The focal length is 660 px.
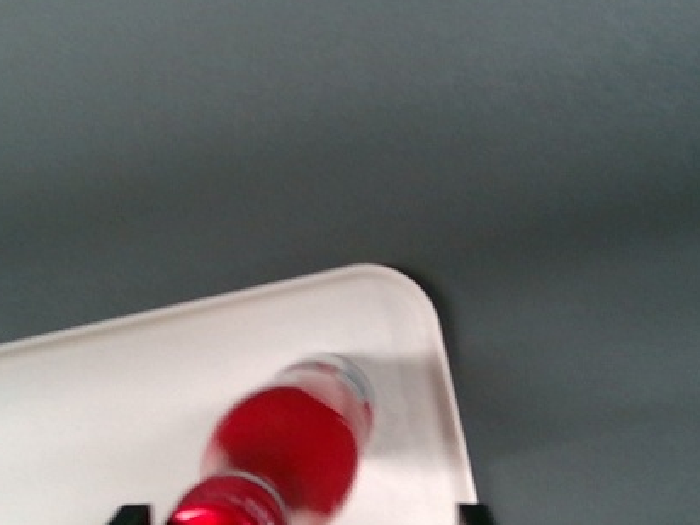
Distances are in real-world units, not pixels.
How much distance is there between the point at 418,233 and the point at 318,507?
161 mm

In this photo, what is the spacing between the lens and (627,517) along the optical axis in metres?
0.306

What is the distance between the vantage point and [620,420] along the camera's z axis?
12.12 inches

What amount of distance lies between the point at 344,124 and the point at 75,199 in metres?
0.138

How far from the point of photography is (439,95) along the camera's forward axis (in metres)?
0.317

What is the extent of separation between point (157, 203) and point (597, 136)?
213mm

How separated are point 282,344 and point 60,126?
0.155 m

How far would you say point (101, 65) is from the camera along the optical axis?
32.6cm

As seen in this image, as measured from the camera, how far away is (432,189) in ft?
1.036

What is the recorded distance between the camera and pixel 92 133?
325 millimetres

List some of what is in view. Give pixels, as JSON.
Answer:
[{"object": "coke bottle", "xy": [270, 479]}]

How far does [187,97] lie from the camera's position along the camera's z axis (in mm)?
323

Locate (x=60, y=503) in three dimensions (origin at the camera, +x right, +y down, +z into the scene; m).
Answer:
(-0.145, 0.121, 0.317)

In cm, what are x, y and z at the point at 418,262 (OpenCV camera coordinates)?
(3.3, 0.0, 31.5)

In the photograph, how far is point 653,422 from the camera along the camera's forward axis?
0.307m
